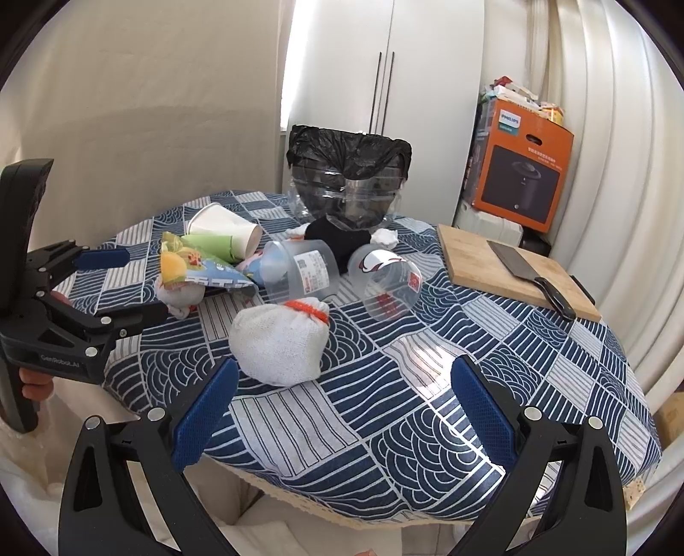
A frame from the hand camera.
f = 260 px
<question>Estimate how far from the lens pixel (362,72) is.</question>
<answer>1022 millimetres</answer>
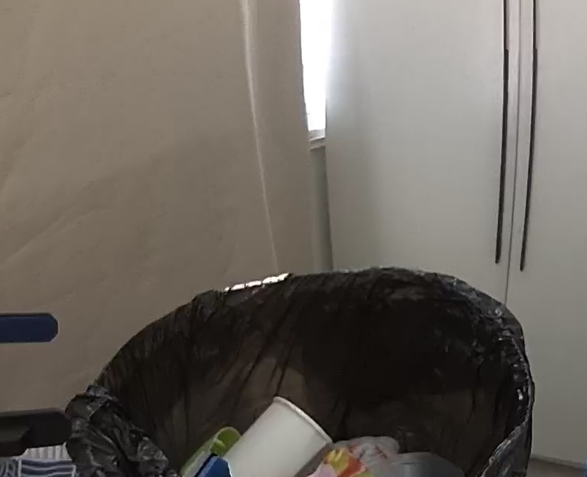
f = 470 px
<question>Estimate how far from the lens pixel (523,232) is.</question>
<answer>964 millimetres</answer>
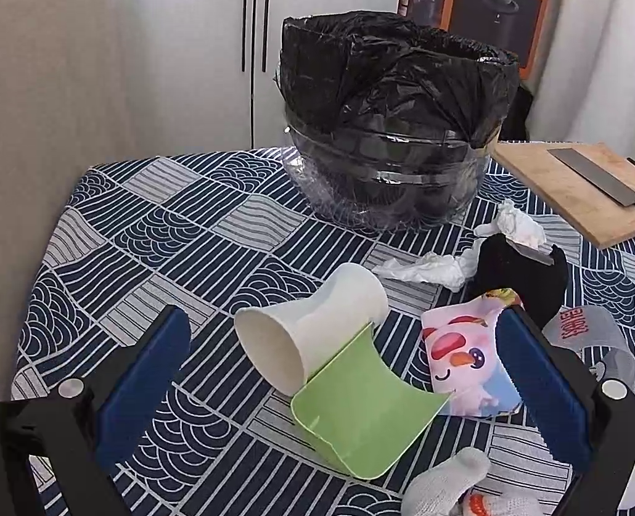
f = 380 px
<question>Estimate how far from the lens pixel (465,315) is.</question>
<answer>270 millimetres</answer>
